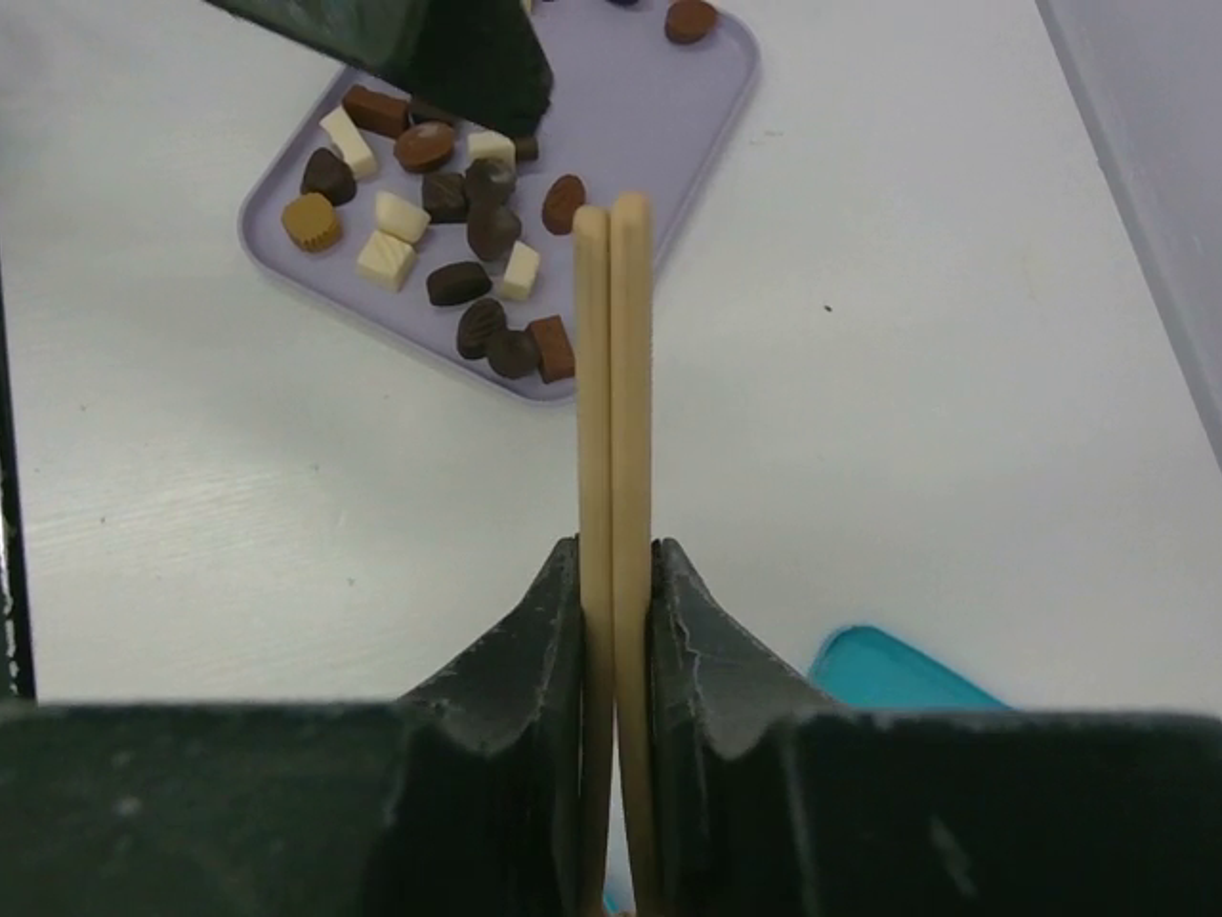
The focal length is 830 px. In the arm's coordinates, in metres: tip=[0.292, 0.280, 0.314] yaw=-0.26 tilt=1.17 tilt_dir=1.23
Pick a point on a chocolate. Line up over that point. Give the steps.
Chocolate: pixel (484, 319)
Spot straight below the gripper: (514, 646)
Offset right in the picture: about -0.025 m
Offset up in the picture: about 0.175 m
Picture right, in the arm's axes = (cos(yaw), sin(yaw)) = (cos(-0.26), sin(-0.26)) = (0.966, -0.257)
Picture up, in the arm's axes = (-sin(yaw), cos(yaw)) = (0.257, 0.966)
Move = offset right * picture right + offset up * picture up = -0.025 * (0.966, -0.257) + 0.175 * (0.257, 0.966) = (0.021, 0.175) m
Goal = tip + move = (0.292, 0.280) + (0.021, 0.175) = (0.313, 0.455) m
Length of the move = sqrt(0.021^2 + 0.175^2) = 0.176 m
Lined up to begin with (within 0.02 m)? 0.176 >= 0.02, so no
